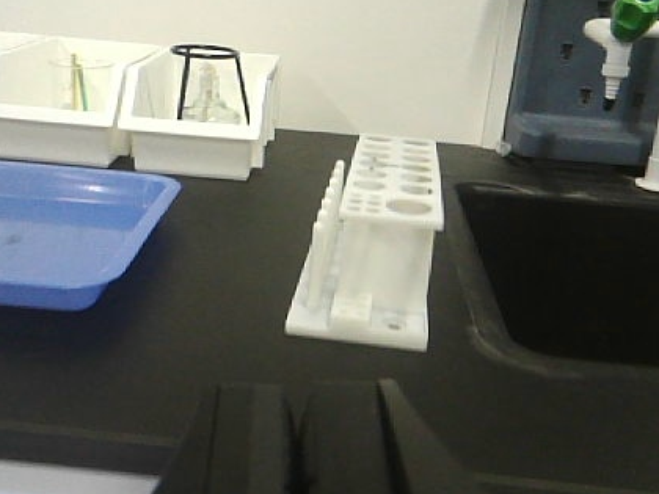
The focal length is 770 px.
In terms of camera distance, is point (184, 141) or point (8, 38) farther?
point (8, 38)

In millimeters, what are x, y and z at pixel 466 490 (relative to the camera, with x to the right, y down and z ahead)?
(16, 28, 93)

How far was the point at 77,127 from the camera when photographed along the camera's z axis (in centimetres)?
84.5

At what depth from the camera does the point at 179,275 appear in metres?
0.619

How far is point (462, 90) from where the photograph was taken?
108.8 centimetres

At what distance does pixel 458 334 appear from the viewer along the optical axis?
56.6cm

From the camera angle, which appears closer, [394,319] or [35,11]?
[394,319]

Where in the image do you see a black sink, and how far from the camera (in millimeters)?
(625, 272), 934 millimeters

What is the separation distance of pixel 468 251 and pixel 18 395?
41.8 cm

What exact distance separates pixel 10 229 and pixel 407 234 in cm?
36.0

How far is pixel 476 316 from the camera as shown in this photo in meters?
0.598

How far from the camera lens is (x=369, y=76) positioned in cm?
108.7

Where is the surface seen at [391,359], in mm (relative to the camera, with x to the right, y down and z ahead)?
(41, 76, 527)

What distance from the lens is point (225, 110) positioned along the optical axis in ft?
3.075

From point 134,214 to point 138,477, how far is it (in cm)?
34.3

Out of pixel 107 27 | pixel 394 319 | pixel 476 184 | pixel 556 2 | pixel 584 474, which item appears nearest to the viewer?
pixel 584 474

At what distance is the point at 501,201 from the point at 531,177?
0.072 metres

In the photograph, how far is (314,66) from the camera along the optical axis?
1.086m
